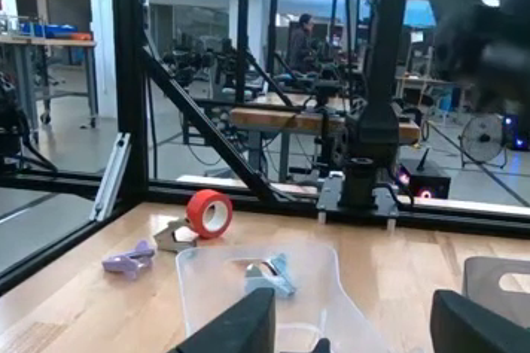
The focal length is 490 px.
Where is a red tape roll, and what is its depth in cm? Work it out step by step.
Location: (212, 206)
Endpoints: (186, 214), (231, 214)
Span in pixels = 231 − 186 = 45 px
True span ≈ 6.3 cm
Depth = focal length × true span ÷ span in pixels = 490 × 6.3 ÷ 45 = 68.6 cm
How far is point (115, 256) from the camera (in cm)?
53.6
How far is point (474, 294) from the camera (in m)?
0.442
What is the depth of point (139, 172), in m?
0.778
